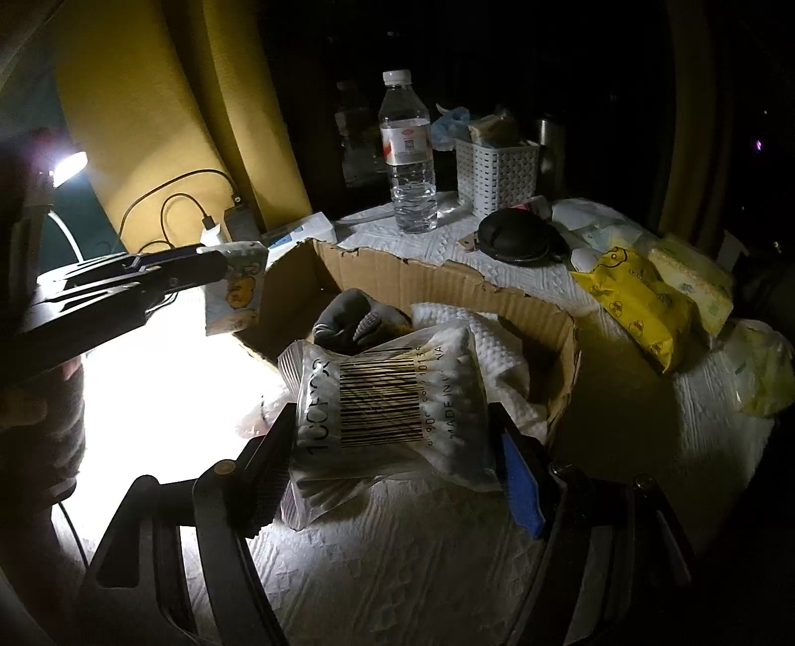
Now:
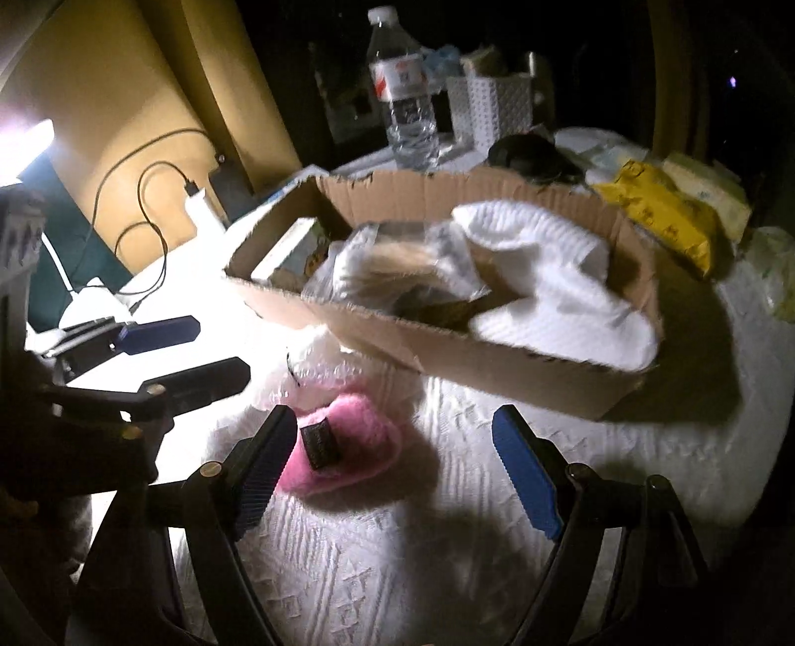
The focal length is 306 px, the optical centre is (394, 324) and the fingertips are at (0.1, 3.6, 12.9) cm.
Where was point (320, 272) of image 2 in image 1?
[294, 345]
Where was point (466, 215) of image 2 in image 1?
[417, 314]
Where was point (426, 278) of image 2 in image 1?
[372, 367]
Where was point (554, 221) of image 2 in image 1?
[482, 336]
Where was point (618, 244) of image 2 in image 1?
[561, 352]
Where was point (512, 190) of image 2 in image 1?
[472, 287]
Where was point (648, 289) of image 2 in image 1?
[559, 406]
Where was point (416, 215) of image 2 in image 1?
[392, 293]
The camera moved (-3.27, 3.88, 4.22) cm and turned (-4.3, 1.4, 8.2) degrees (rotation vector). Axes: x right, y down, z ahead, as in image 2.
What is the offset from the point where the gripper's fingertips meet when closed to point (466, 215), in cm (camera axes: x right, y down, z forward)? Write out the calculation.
In image 1: (417, 314)
Lens distortion: too large to triangulate
Depth by eye ≈ 16.9 cm
Right of the camera ≈ 4.2 cm
Down from the camera ≈ -6.4 cm
Offset = (right, down, depth) − fingertips = (4.2, -6.4, 16.9) − (0.1, 3.6, 12.9) = (4.1, -10.0, 4.0) cm
If I closed now, would that point be between the fingertips? no
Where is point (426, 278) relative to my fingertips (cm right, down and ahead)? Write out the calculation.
In image 1: (372, 367)
Lens distortion: small
Corrected for the turn = (372, 367) rotated by (4.3, -1.4, -8.2) degrees = (369, 347)
Parallax in y = 347 − 278 = 69 px
Pixels from centre = 347 − 324 = 23 px
Depth = (focal length × move down − pixels from centre × move ahead) / parallax = (306 × 3.88 − 23 × 4.22) / 69 = (1187.28 − 97.06) / 69 = 1090.22 / 69 = 15.8 cm
Right of the camera = (x − centre x) × depth / focal length = (426 − 394) × 15.8 / 306 = 1.7 cm
Down from the camera = (y − centre y) × depth / focal length = (278 − 324) × 15.8 / 306 = -2.4 cm
Offset = (right, down, depth) − fingertips = (1.7, -2.4, 15.8) − (0.1, 3.6, 12.9) = (1.6, -6.0, 2.9) cm
If I closed now, would that point be between the fingertips? no
